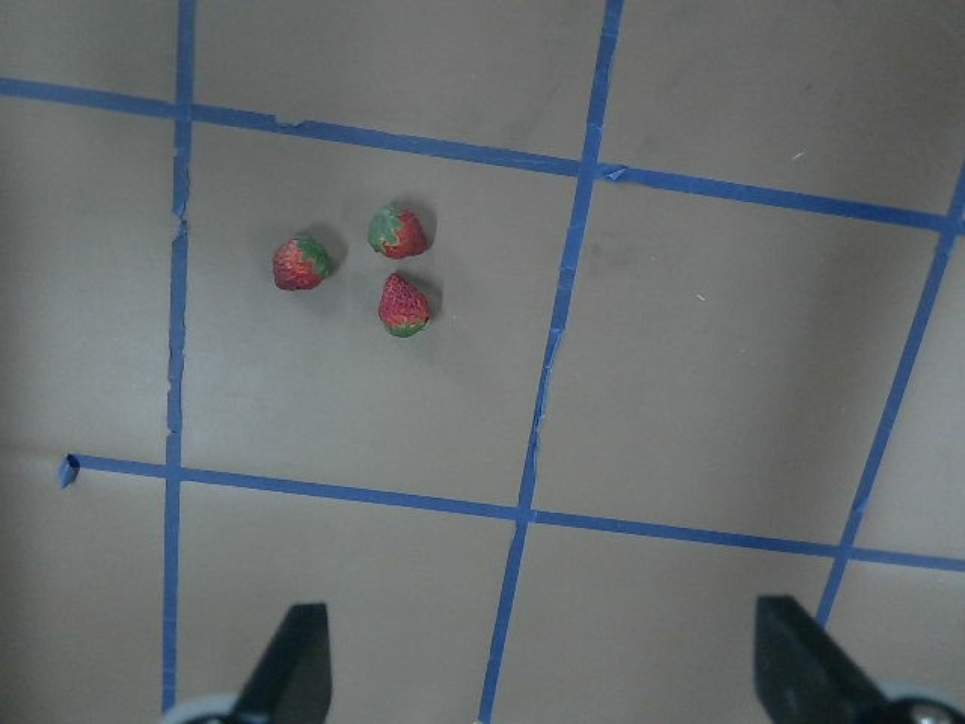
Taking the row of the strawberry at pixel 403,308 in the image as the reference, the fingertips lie below it.
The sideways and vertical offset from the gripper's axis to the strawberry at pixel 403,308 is 0.064m to the left and 0.064m up.
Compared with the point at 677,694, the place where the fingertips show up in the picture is higher.
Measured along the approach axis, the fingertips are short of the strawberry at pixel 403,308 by 0.270m.
